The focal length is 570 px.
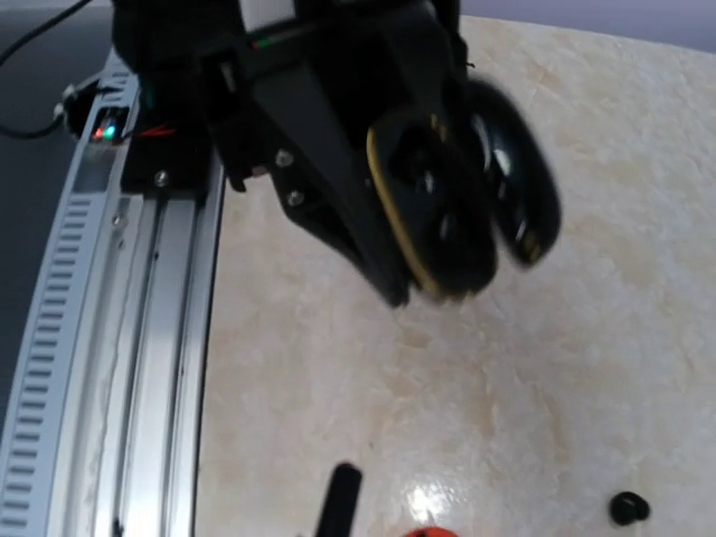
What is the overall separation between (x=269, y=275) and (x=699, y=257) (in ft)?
1.207

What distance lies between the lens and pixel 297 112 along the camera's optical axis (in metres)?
0.169

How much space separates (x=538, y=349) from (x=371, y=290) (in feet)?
0.418

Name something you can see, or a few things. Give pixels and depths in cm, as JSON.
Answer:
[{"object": "case", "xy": [436, 214], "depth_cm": 14.6}]

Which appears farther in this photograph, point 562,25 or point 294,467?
point 562,25

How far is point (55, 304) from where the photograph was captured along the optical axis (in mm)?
375

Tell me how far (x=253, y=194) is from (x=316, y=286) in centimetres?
9.6

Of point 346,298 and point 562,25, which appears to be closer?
point 346,298

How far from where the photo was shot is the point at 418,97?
0.169 metres

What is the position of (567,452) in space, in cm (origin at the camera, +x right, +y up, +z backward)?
(14.4, -12.3, -36.0)

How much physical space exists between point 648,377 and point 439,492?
184 millimetres

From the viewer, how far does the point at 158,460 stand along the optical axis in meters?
0.333

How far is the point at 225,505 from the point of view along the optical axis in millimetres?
324

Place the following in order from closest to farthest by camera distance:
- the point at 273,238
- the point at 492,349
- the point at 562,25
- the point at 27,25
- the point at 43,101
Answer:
1. the point at 492,349
2. the point at 273,238
3. the point at 43,101
4. the point at 27,25
5. the point at 562,25

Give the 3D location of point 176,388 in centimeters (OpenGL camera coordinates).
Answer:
(-11.4, -7.8, -35.8)

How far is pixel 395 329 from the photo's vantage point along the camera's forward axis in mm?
394

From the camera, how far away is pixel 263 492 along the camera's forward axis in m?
0.330

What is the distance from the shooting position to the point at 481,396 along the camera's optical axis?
0.375 m
